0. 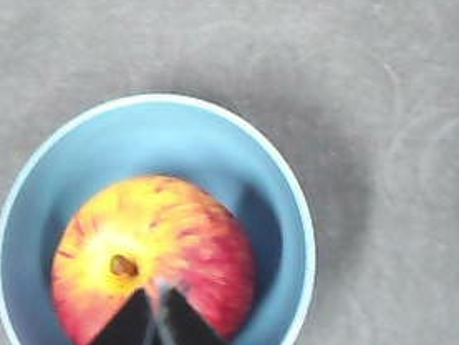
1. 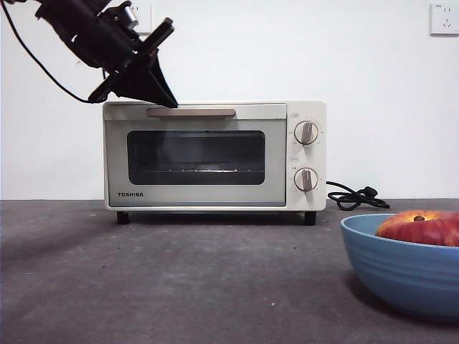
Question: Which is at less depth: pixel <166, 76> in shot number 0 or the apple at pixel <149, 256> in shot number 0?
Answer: That would be the apple at pixel <149, 256> in shot number 0.

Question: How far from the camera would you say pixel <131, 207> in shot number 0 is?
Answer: Close to 26.4 cm.

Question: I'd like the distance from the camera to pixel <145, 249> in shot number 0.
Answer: 26.1 cm from the camera.

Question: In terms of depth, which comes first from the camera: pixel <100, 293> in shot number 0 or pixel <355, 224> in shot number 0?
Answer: The closer one is pixel <100, 293> in shot number 0.

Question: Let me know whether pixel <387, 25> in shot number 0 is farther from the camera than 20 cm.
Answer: Yes

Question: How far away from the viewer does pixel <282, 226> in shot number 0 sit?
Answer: Maybe 29.5 cm.

